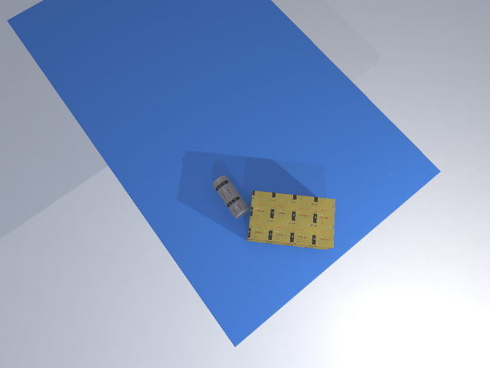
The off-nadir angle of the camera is 16 deg.
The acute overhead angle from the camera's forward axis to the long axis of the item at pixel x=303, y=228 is 83 deg.
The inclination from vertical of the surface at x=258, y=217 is 90 deg.
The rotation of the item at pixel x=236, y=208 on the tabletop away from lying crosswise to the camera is 55 deg.
